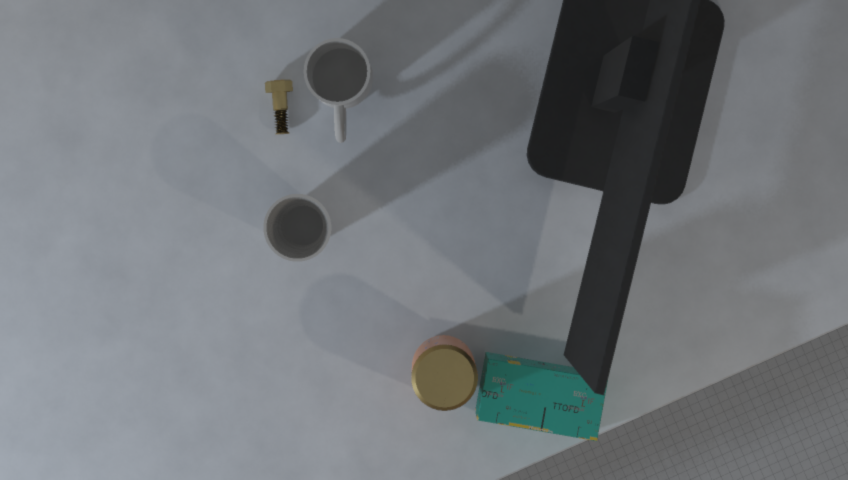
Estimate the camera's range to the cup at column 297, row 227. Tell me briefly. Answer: About 1.99 meters.
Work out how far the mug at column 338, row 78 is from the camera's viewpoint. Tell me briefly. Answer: The mug at column 338, row 78 sits about 1.98 meters away.
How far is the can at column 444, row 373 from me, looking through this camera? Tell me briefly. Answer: About 1.87 meters from the camera.
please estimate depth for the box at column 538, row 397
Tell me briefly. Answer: It's 1.92 meters away.
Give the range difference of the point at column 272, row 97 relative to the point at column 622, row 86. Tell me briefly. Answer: My estimate is 0.26 meters.
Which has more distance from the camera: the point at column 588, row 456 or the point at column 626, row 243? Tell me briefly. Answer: The point at column 588, row 456, I'd say.
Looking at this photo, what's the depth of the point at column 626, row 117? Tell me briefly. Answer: Close to 1.86 meters.
